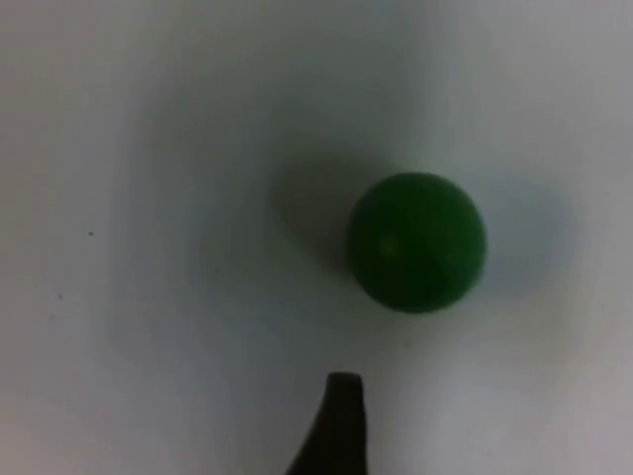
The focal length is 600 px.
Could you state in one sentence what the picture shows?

The picture shows a green, ball-like object on a pale surface, with a dark, blurred shape at the bottom edge.

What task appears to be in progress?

Possibly reaching for a round object

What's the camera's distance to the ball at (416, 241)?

7 inches

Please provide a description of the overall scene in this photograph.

A round, dark green object resembling a ball rests on a plain, pale surface with soft shadows around it. A dark, blurred shape, probably part of the gripper, extends into view from the bottom edge. A few tiny dark specks are visible on the left side of the surface.

